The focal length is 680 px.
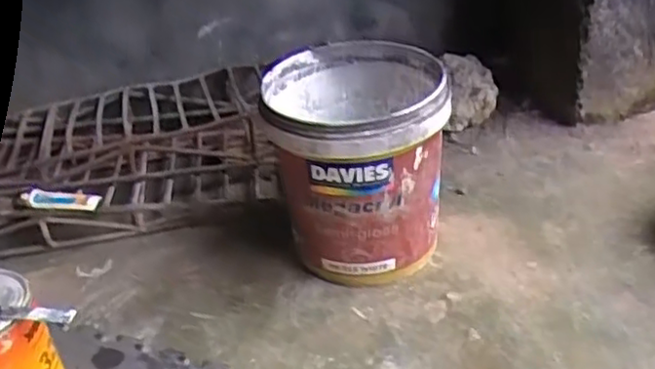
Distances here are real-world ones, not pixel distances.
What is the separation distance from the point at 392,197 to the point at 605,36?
690 mm

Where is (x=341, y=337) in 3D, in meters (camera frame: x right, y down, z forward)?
(0.022, 0.233, 1.042)

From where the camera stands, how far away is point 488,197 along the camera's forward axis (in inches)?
53.03

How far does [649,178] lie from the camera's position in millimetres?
1334

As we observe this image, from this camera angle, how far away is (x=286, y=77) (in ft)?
3.857

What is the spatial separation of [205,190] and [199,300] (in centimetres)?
36.6

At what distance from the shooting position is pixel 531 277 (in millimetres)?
1113

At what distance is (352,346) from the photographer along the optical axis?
1028 mm

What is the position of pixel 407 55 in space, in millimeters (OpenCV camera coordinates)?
(136, -219, 1159)

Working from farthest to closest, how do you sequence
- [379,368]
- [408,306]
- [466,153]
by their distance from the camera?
[466,153], [408,306], [379,368]

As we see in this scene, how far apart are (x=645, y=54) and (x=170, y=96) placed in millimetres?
1070

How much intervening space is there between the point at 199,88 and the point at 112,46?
0.237 m

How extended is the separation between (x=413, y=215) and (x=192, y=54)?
87.5cm

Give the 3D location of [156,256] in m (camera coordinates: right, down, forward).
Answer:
(-0.316, 0.132, 1.263)

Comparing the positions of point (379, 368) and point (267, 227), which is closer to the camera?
point (379, 368)

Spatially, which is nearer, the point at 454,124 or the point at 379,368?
the point at 379,368

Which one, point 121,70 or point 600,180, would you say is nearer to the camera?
point 600,180

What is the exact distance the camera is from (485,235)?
121.6cm

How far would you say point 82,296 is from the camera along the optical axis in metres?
1.209

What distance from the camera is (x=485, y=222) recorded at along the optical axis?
4.119ft

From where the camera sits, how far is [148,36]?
5.472 ft

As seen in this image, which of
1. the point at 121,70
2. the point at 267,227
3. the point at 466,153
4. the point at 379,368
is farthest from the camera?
the point at 121,70

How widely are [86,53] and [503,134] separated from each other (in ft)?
3.302
